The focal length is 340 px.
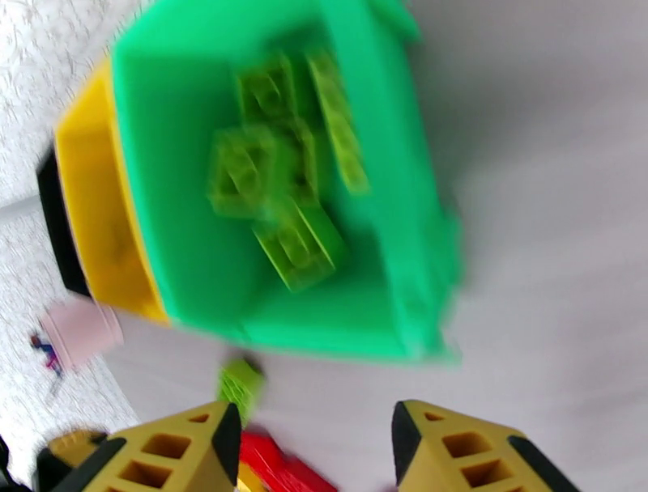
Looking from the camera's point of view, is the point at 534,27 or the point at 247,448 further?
the point at 247,448

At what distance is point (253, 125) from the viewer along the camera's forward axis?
0.511 feet

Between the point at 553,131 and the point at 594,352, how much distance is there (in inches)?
4.40

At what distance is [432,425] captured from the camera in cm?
7.2

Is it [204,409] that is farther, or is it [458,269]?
[458,269]

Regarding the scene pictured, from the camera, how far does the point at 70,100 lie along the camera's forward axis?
30.3 cm

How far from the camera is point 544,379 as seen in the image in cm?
14.2

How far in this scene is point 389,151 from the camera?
0.239 feet

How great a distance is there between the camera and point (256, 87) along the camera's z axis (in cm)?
14.5

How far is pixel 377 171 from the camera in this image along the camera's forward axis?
0.076 meters

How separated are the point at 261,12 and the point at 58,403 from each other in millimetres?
799

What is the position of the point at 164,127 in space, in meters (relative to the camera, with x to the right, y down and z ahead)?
(-0.073, -0.057, 0.139)

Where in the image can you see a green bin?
(162,201)

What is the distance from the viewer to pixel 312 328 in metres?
0.151

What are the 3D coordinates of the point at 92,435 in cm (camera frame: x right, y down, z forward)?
(-18.7, 15.2, 19.3)

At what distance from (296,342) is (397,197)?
0.103 metres

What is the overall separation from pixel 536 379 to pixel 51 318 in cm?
51.8
